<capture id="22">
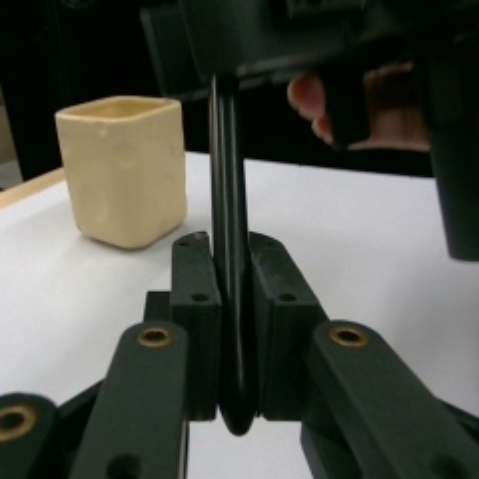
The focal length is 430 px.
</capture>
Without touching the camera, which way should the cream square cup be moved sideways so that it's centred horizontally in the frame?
right
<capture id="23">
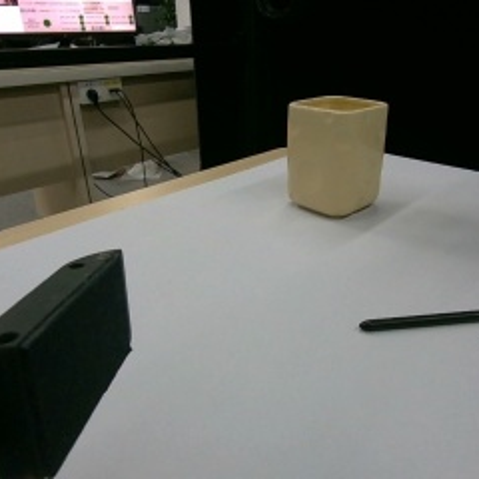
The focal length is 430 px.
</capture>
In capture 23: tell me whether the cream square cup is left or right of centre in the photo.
right
